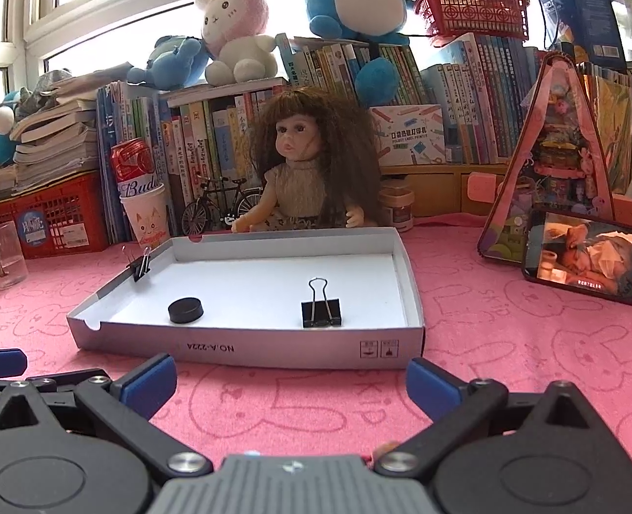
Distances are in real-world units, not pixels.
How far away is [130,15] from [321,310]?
850mm

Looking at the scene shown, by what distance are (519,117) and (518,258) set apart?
0.33 m

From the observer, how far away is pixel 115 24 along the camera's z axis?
0.67 metres

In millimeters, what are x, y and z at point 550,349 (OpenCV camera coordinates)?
(192, 72, 245)

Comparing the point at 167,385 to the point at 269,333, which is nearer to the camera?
the point at 167,385

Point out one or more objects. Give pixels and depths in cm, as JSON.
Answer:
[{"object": "phone", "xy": [591, 262], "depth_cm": 31.1}]

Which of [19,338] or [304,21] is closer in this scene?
[19,338]

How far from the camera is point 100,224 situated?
0.60m

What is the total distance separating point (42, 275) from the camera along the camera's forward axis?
50.1 centimetres

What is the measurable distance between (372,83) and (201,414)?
52.7 centimetres

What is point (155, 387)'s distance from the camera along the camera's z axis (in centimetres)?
10.3

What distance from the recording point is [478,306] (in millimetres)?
322

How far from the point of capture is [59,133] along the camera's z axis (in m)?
0.53

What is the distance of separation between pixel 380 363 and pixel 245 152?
1.575 ft

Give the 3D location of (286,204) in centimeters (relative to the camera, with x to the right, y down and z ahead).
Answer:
(-4.3, -7.7, 53.0)

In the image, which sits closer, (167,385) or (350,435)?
(167,385)

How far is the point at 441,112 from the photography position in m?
0.54

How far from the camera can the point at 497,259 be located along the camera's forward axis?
0.42 m
